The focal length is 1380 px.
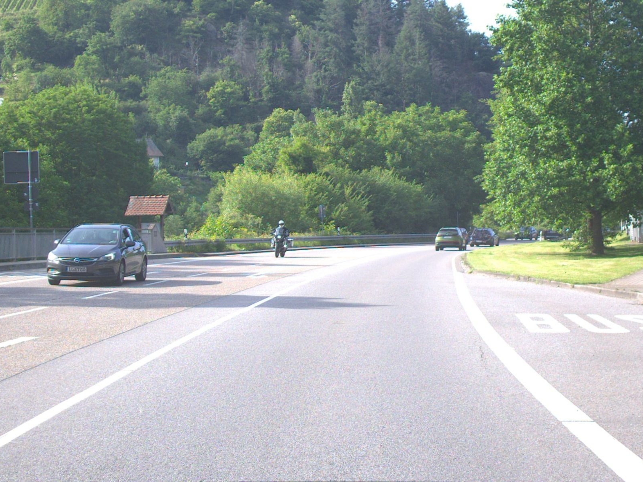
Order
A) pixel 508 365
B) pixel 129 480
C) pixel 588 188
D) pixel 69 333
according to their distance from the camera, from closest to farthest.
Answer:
1. pixel 129 480
2. pixel 508 365
3. pixel 69 333
4. pixel 588 188

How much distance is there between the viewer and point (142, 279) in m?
34.0

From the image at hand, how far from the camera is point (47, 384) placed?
13016 millimetres

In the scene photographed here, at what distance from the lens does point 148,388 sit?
12882mm

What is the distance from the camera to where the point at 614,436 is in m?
10.2

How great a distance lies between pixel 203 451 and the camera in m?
9.30

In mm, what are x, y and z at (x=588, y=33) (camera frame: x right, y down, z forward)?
(12689, -9802, 65261)

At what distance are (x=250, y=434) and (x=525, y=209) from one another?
52.2 metres

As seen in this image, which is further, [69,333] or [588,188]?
[588,188]

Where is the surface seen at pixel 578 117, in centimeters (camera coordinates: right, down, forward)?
(1157, -553, 6181)

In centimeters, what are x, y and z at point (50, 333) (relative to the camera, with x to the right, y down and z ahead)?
(-374, 127, 1906)

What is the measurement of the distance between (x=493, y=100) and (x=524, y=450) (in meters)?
66.9

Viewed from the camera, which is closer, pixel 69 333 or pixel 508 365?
pixel 508 365

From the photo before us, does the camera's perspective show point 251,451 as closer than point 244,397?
Yes

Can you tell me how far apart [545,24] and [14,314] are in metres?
44.5

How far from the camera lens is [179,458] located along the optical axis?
355 inches

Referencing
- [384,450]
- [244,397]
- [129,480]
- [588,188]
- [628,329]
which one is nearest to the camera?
[129,480]

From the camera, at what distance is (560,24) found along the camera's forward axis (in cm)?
6296

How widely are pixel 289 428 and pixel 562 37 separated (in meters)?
53.6

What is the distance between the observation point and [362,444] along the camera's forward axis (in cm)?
969

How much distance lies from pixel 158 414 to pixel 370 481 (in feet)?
10.7

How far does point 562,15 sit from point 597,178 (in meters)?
7.77

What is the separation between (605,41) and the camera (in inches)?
2523
